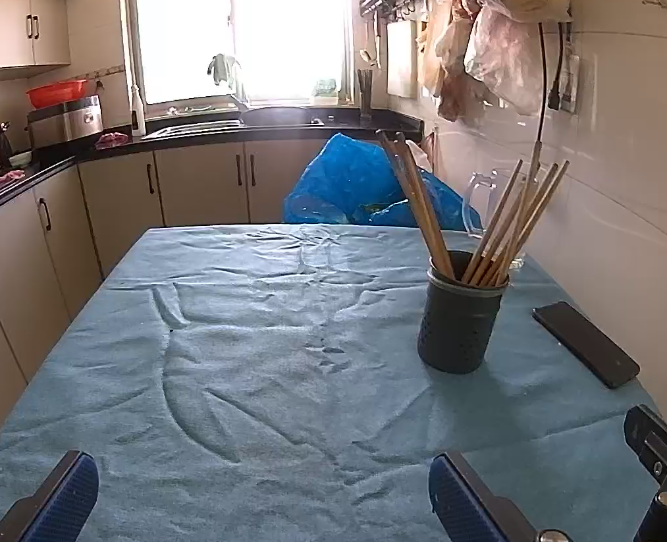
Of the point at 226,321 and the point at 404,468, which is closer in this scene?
the point at 404,468

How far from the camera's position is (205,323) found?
0.440 meters

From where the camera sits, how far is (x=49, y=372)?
0.334m

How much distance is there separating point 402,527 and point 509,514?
0.195m

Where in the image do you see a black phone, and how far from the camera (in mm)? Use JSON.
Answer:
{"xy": [585, 343], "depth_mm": 441}

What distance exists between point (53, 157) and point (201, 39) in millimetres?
1026

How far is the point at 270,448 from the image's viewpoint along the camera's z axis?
29.0 cm

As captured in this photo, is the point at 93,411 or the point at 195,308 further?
the point at 195,308

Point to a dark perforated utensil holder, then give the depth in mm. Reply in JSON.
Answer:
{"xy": [459, 326], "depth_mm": 367}

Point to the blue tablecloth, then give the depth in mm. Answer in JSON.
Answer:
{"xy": [268, 425], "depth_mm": 311}

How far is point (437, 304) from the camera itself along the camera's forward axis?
37.5 centimetres

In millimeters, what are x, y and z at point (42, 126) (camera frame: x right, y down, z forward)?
(-1172, -676, 1309)

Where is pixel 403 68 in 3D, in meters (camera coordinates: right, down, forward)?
(0.337, -0.895, 1.613)

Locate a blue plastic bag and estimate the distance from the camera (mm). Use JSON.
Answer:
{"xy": [354, 182], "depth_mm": 975}

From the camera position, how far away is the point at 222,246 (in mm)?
634

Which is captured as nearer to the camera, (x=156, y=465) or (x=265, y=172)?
(x=156, y=465)

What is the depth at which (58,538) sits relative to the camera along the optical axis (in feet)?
0.204

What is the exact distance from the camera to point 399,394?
357mm

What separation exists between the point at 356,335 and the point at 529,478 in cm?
23.5

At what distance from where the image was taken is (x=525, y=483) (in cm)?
26.7

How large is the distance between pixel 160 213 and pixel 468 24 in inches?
53.94
